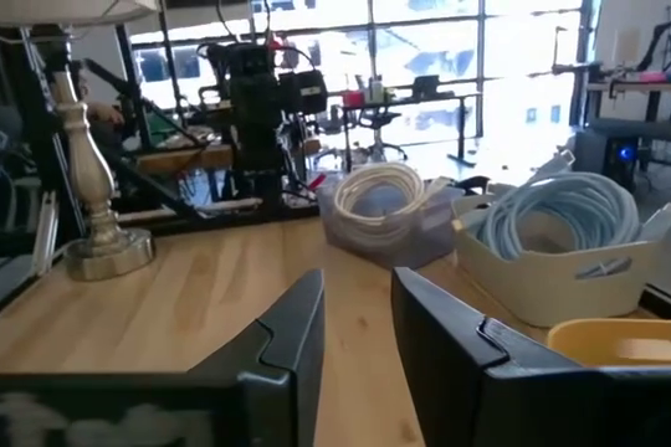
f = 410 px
(1) Looking at the image, does the translucent grey bin @ <425, 243> sit to the right of the end effector?
Solution: yes
(2) Looking at the image, does the yellow plastic bin @ <605, 342> sit to the right of the end effector?
Solution: yes
(3) Tell me how much farther the gripper must advance to line up with the translucent grey bin @ <425, 243>. [inches]
Solution: 15.5 inches
(4) How far is the yellow plastic bin @ <605, 342> beyond where the jaws currently end, along the gripper axis? [inches]
Solution: 4.7 inches
(5) How much higher or lower than the tool line is the yellow plastic bin @ <605, 342>, as seen by the wrist camera? [inches]
Solution: down by 4.3 inches
